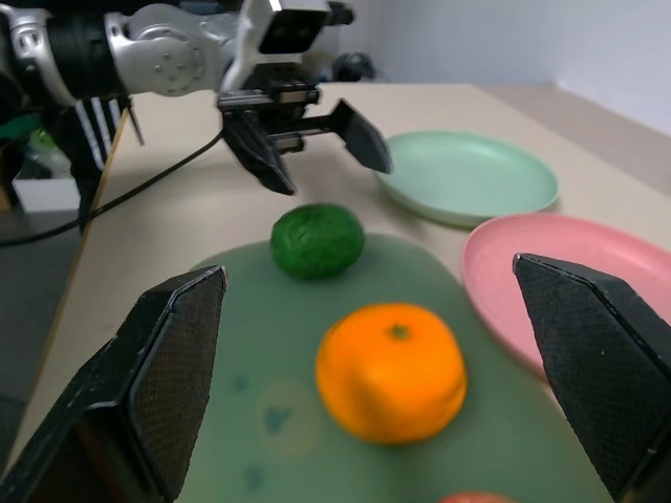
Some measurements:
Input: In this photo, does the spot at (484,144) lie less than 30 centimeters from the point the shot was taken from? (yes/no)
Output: no
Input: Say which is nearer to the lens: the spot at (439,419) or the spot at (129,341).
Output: spot at (129,341)
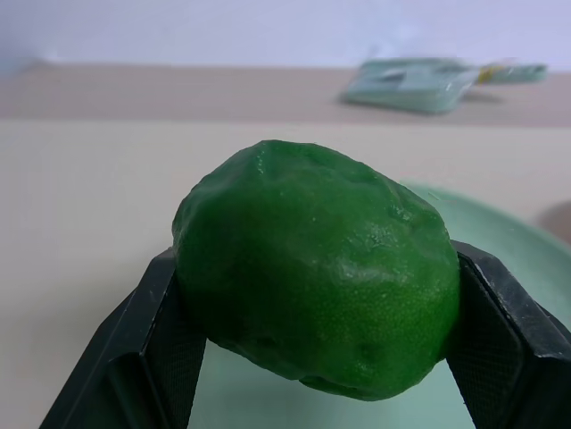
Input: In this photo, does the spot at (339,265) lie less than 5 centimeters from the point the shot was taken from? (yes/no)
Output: no
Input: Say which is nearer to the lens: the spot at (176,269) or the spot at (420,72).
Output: spot at (176,269)
